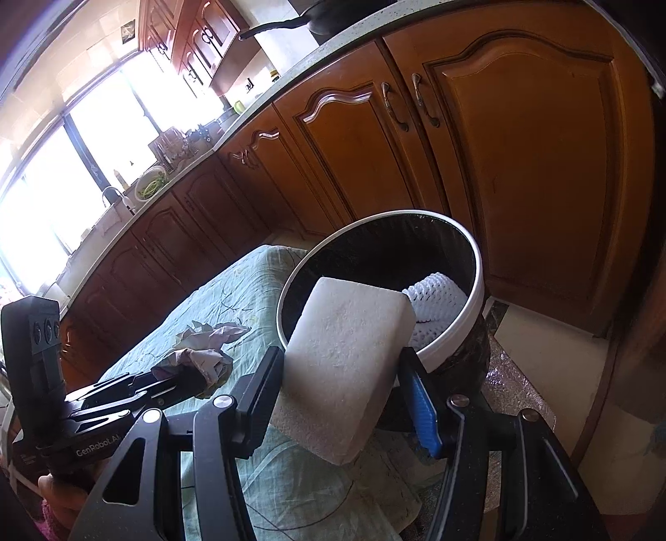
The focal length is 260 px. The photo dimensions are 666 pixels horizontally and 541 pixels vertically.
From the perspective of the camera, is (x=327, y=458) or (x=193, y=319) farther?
(x=193, y=319)

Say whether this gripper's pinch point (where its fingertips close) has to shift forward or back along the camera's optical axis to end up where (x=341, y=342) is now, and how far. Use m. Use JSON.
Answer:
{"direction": "back", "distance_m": 0.020}

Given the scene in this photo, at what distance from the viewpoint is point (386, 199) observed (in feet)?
2.211

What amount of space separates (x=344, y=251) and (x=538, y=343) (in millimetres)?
582

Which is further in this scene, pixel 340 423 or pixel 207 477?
pixel 340 423

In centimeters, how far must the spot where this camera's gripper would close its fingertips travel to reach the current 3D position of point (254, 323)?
20.6

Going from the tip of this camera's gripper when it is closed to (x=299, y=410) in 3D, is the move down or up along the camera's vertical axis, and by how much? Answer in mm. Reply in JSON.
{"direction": "down", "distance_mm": 18}

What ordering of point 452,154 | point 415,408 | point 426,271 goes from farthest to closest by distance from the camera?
1. point 452,154
2. point 426,271
3. point 415,408

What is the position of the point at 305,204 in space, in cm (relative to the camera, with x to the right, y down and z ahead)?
(-13.8, -34.8, 105.0)

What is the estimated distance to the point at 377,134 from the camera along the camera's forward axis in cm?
50.7

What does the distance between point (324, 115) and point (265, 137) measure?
38.7 centimetres

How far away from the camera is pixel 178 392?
135 mm

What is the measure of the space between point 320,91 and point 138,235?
4.452ft

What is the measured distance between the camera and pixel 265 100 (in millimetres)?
626

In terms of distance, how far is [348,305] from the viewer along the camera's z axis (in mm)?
116

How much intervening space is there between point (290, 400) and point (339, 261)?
0.747 ft

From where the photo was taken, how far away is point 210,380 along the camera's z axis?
0.149 meters

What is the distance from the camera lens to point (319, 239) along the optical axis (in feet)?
4.064

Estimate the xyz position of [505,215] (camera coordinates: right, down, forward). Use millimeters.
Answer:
(344, -145, 432)

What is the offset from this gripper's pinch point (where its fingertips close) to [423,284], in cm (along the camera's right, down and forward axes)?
(7.8, -3.8, 9.9)

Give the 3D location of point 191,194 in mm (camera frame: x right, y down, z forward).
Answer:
(-896, -563, 1316)

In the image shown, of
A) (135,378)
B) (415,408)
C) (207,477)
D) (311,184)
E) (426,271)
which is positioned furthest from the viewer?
(311,184)

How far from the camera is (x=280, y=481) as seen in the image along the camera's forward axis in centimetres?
15.7

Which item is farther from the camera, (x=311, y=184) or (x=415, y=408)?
(x=311, y=184)

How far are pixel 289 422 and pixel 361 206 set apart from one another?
0.761 meters

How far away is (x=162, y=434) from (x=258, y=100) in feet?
2.963

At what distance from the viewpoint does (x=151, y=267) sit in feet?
4.191
